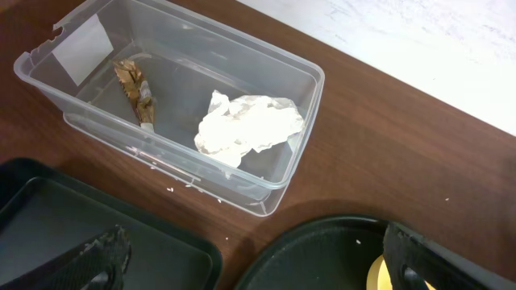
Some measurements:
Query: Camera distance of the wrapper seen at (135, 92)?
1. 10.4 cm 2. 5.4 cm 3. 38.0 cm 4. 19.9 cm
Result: 3
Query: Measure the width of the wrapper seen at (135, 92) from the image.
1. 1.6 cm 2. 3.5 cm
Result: 2
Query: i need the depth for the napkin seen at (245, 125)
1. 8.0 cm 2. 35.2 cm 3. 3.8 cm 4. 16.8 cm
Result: 2
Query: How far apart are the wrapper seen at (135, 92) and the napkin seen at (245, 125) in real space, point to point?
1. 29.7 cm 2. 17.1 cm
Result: 2
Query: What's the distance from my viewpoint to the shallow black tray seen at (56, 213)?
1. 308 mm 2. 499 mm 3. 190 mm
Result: 1
